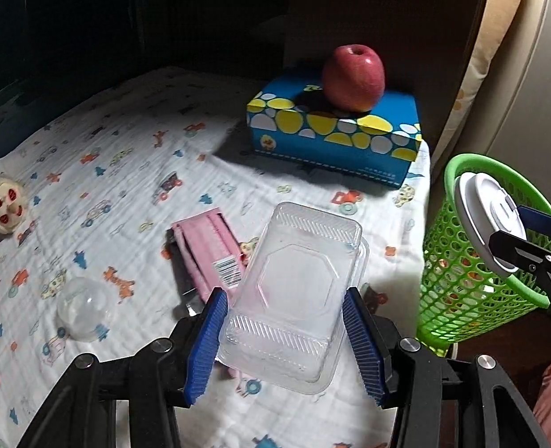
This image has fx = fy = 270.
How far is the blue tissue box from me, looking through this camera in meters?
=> 0.311
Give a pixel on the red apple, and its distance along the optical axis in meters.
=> x=353, y=78, 0.269 m
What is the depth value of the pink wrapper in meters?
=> 0.266
